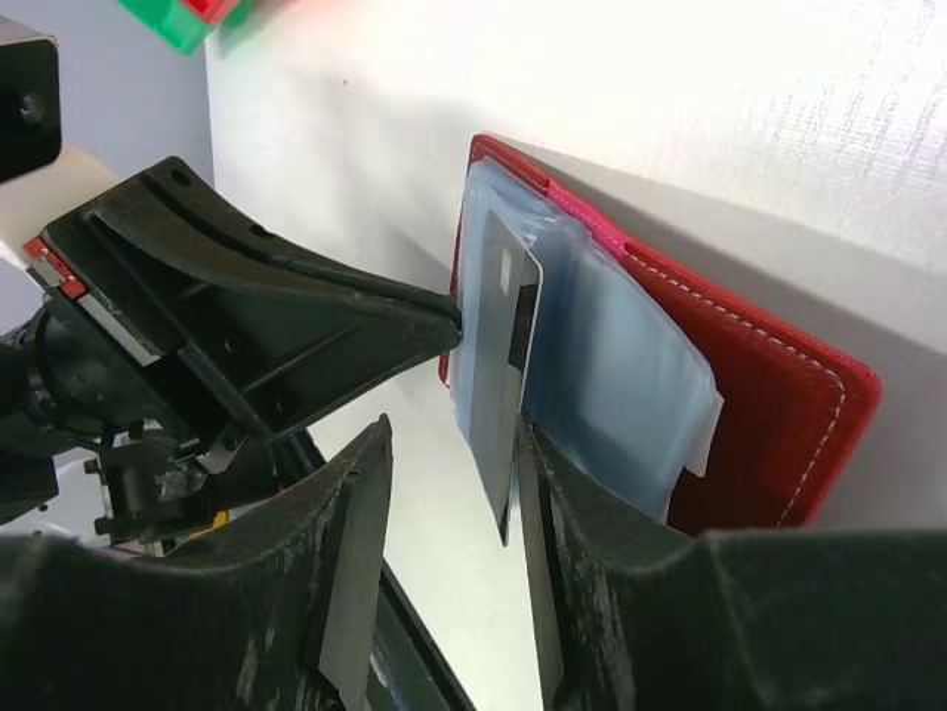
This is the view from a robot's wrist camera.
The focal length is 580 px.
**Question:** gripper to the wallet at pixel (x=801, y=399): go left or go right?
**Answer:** Right.

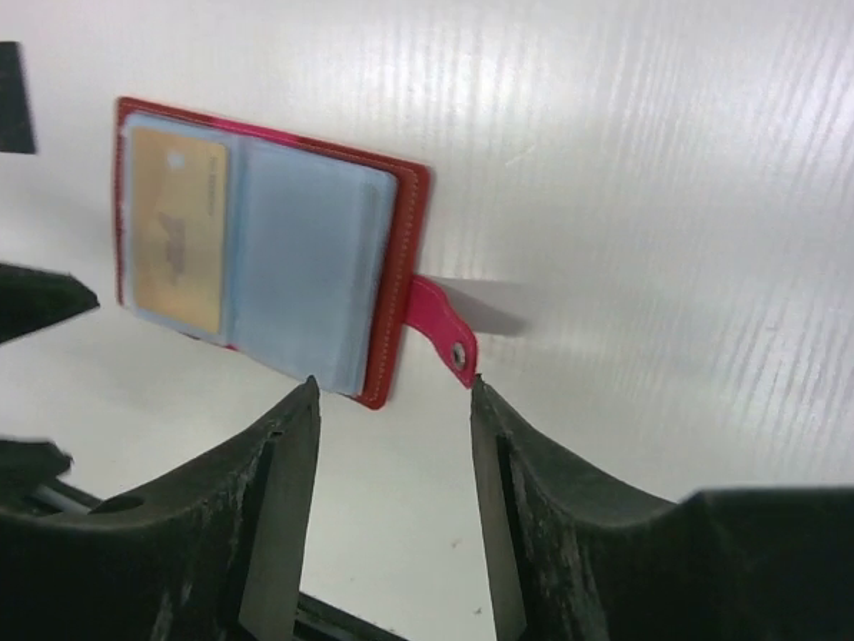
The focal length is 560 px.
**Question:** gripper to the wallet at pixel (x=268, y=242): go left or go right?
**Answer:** Left.

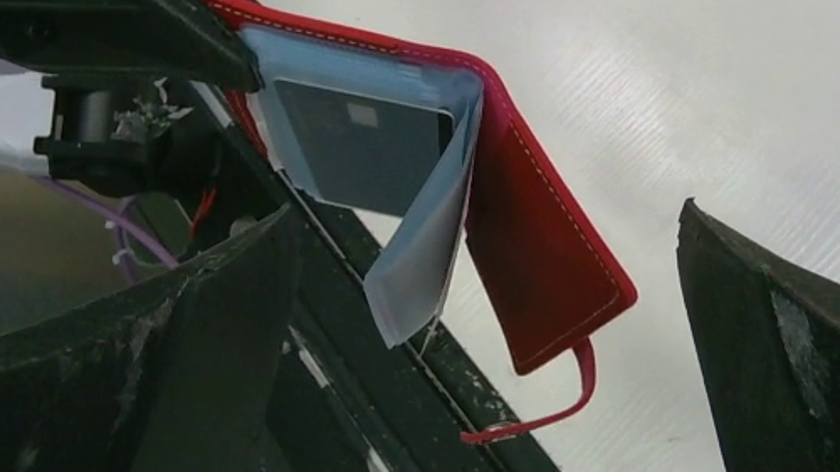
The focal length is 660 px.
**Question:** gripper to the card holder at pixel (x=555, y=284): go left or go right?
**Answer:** Right.

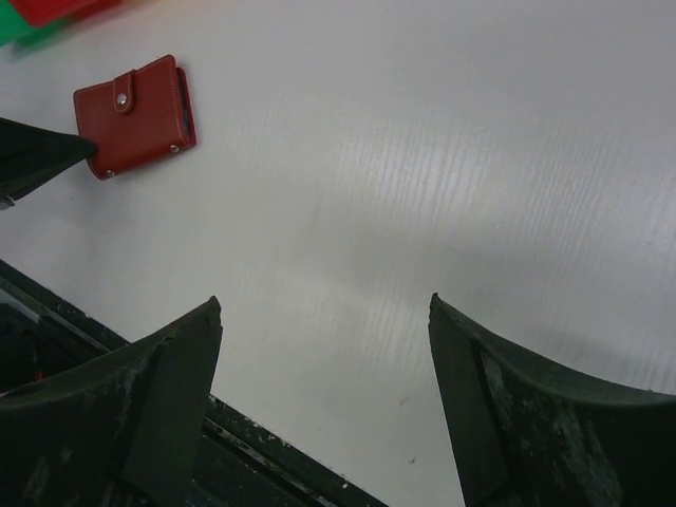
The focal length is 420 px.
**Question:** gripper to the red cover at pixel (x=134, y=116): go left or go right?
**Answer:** Left.

